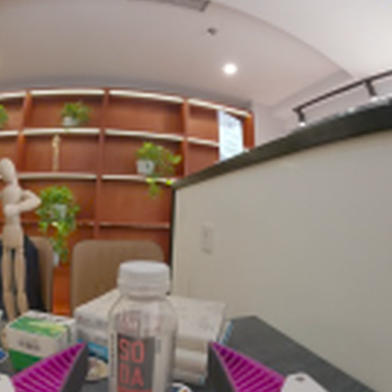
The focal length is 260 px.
estimated 3D distance, the surface at (282, 340) to the surface at (4, 139): 2706 mm.
depth separation the surface at (282, 340) to the surface at (107, 179): 1833 mm.
the surface at (4, 139) vs the surface at (164, 308) farther: The surface at (4, 139).
the surface at (311, 100) compared to the surface at (208, 255), nearer: The surface at (208, 255).
camera range to the surface at (288, 238): 539 mm.
the surface at (288, 238) ↔ the surface at (208, 255) distance: 423 mm.
